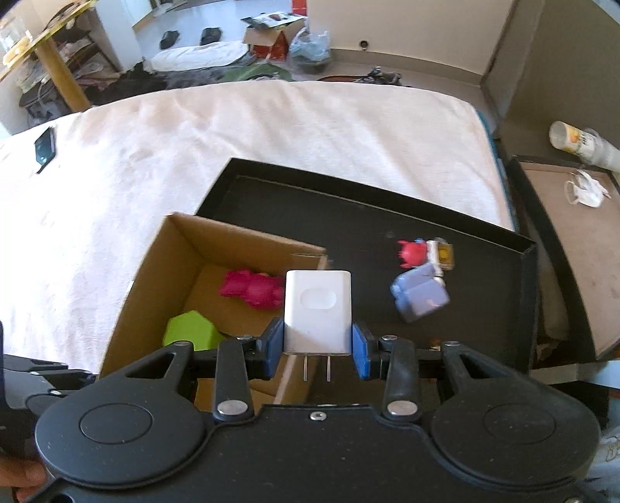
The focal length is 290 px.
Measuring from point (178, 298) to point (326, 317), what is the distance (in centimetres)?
22.2

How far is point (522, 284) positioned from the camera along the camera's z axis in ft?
0.98

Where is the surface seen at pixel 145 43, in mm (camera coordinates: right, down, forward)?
(-1311, -1614, 1426)

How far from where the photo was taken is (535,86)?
0.38 meters

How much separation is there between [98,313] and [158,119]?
0.36 m

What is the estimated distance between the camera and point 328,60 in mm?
1093

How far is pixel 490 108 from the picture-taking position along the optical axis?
1104 millimetres

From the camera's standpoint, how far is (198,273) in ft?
1.01

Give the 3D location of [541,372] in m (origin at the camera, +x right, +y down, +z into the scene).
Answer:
(0.496, 0.258, 0.457)

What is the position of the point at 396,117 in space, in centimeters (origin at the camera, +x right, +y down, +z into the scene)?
(12.3, -21.9, 40.6)

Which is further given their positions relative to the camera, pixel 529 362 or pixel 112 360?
pixel 529 362

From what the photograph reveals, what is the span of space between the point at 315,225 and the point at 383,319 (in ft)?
0.44

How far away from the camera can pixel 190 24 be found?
1.51m

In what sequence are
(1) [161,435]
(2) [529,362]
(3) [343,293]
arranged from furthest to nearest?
(2) [529,362] > (3) [343,293] > (1) [161,435]

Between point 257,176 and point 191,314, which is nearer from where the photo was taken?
point 191,314

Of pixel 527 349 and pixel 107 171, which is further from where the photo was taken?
pixel 107 171

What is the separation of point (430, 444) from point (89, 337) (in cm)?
40.2

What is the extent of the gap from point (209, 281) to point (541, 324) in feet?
1.45

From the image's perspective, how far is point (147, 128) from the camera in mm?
431

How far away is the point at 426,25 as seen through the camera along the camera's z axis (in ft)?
3.13

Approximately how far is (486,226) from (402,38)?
1.28 m

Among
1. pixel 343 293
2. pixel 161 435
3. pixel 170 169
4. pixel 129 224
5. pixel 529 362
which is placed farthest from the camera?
pixel 170 169

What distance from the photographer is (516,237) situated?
0.30m
